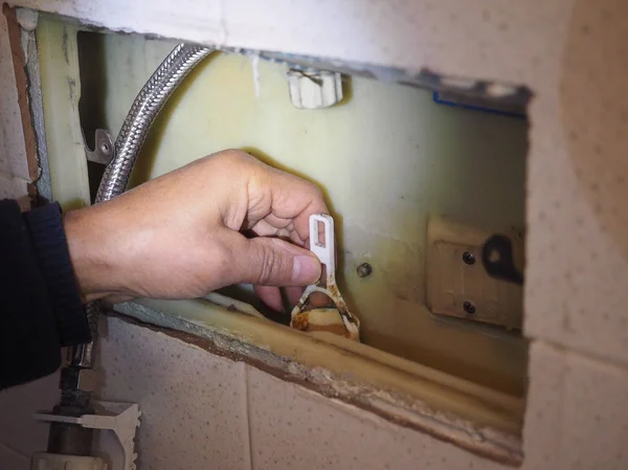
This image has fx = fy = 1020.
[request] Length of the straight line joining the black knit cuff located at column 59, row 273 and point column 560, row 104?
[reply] 13.3 in
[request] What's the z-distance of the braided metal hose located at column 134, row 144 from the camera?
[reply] 27.9 in
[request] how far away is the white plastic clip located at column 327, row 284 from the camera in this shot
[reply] 27.4 in
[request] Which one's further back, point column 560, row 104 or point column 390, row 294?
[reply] point column 390, row 294
